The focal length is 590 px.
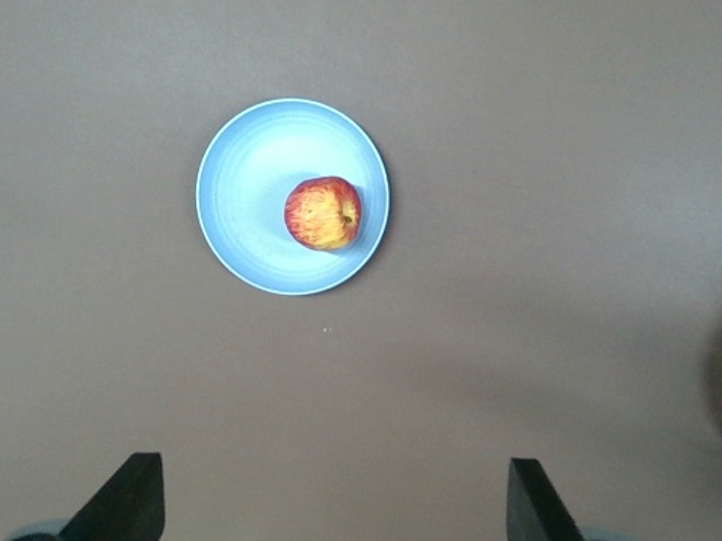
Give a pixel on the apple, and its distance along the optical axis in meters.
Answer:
(322, 215), 0.550 meters

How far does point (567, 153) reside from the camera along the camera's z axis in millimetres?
595

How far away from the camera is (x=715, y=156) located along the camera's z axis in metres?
0.583

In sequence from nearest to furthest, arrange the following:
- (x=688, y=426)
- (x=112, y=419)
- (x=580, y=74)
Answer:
(x=580, y=74)
(x=688, y=426)
(x=112, y=419)

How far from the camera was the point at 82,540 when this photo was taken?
4.51 inches

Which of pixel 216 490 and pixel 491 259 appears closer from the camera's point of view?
pixel 491 259

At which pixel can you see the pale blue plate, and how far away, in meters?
(239, 212), 0.623 meters

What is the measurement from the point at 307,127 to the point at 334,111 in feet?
0.112

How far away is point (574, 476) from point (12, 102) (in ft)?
2.423

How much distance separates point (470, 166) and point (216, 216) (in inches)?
10.63

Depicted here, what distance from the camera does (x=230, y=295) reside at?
646 millimetres

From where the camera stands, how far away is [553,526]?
0.117 meters

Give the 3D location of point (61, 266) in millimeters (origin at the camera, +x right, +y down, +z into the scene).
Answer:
(-334, -4, 657)

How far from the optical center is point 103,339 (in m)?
0.666

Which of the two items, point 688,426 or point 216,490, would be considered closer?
point 688,426

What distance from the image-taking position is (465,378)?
63.7cm

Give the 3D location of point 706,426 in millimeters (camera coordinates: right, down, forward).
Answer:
(375, 170, 623)

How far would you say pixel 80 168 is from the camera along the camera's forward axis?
639mm

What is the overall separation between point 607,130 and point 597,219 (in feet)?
0.298
